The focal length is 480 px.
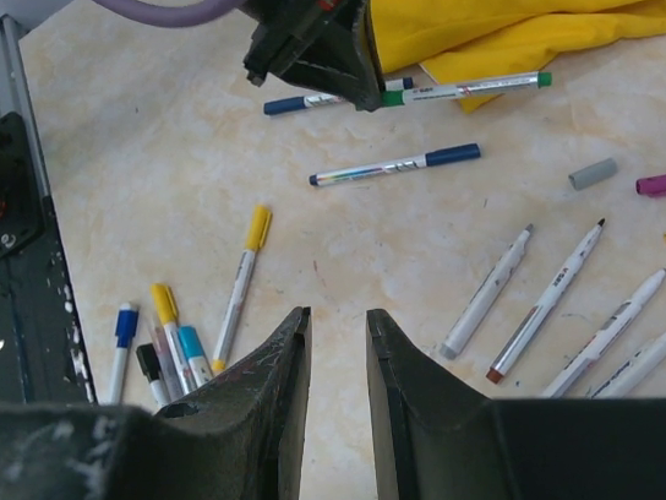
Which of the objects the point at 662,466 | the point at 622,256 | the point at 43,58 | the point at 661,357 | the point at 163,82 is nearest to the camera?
the point at 662,466

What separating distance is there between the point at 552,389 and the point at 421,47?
0.947 feet

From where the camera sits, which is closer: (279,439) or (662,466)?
(662,466)

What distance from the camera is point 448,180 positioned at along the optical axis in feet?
1.231

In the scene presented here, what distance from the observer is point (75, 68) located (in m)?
0.604

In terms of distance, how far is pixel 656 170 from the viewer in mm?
323

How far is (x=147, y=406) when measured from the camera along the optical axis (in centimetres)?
39.6

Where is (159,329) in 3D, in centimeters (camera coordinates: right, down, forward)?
(-14.7, 6.7, 41.2)

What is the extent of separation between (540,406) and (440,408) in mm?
42

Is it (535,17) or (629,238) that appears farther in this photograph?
(535,17)

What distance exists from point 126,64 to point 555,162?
0.488m

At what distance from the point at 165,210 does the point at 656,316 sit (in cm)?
41.3

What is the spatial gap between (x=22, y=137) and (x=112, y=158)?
0.142m

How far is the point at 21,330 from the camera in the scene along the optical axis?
1.544 feet

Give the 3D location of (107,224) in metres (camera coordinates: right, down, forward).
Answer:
(-0.226, -0.025, 0.487)

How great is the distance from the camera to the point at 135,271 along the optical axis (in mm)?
453

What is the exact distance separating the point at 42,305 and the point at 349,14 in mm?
404

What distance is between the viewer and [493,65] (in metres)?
0.366

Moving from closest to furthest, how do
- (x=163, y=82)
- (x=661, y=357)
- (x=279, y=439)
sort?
(x=279, y=439) → (x=661, y=357) → (x=163, y=82)

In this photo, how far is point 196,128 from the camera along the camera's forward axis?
19.41 inches

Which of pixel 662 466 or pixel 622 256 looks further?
pixel 622 256

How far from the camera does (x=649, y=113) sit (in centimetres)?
33.9

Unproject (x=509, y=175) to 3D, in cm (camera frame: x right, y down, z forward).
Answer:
(13.5, -5.6, 35.9)
